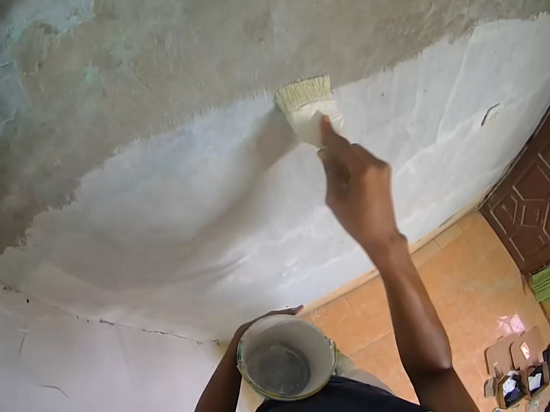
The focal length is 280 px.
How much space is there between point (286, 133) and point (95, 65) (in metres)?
0.270

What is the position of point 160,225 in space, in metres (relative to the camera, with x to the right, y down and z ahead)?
(-0.183, 0.032, 0.421)

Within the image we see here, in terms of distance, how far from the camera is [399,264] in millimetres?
298

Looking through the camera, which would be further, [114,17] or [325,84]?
[325,84]

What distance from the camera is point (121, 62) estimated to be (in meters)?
0.211

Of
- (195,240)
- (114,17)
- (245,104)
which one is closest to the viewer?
(114,17)

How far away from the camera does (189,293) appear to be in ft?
2.291

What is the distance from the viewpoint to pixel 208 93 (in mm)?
284

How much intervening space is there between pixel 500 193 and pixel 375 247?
6.725ft

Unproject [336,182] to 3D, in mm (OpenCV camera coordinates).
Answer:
(71, -27, 317)

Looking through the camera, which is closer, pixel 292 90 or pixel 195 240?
pixel 292 90

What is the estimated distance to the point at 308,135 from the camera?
335 mm

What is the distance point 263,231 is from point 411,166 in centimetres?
41.4

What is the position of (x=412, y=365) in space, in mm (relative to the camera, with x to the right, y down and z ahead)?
(197, 237, 324)

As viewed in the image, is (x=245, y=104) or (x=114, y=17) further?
(x=245, y=104)

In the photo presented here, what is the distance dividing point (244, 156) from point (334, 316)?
67.60 inches

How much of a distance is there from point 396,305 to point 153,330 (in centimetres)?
81.0

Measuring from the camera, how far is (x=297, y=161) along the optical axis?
451mm

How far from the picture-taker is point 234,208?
48.1 centimetres

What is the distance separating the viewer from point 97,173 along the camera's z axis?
0.961ft

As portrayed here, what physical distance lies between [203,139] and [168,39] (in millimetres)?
139

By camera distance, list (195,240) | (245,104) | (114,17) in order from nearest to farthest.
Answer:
(114,17), (245,104), (195,240)

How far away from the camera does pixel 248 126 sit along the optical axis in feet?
1.144
